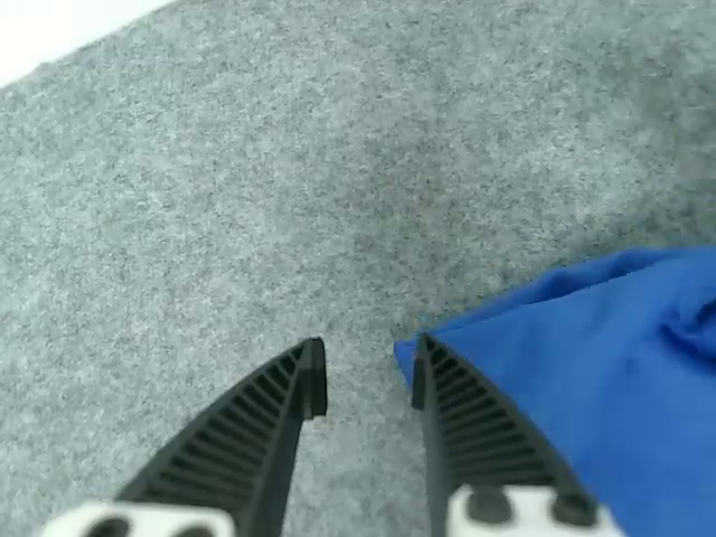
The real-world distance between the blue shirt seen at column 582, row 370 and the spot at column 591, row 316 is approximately 21 mm.
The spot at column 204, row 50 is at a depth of 268 mm.
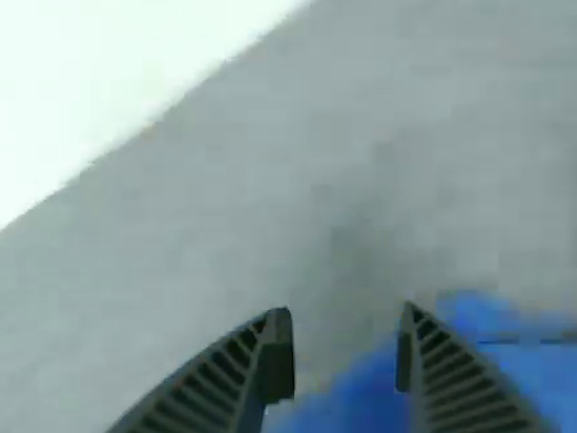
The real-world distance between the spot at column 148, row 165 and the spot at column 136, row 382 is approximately 134 mm.
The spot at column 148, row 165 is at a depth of 366 mm.
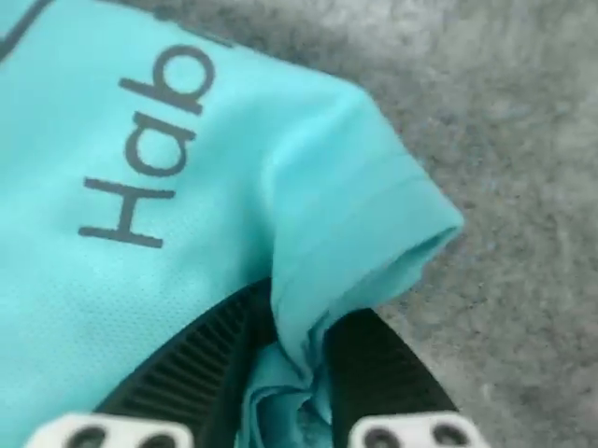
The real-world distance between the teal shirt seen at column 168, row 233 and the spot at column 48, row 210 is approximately 27 mm.
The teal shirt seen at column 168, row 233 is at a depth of 104 mm.
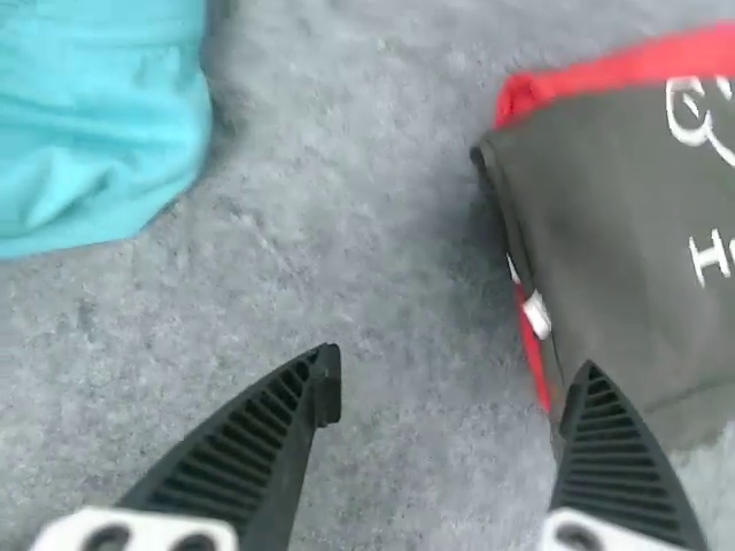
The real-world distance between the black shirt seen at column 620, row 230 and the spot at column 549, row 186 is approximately 39 mm.
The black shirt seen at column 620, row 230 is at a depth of 226 mm.
